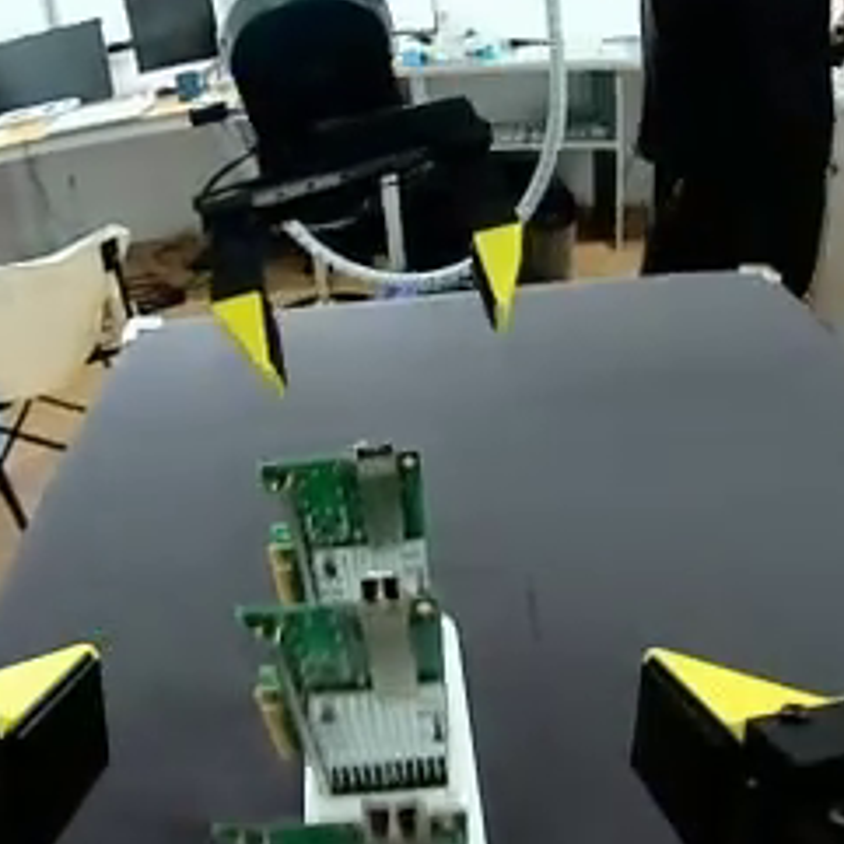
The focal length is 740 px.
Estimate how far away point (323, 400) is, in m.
0.600
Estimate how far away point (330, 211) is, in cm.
32.8
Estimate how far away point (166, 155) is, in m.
2.963
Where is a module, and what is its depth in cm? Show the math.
Pixel: (351, 506)
Edges: (286, 530), (426, 516)
Size in the image = √((426 - 286)² + (530 - 516)²) = 141 px
Real size ≈ 5.8 cm
Depth = focal length × real size / size in the image = 740 × 5.8 / 141 = 30.4 cm
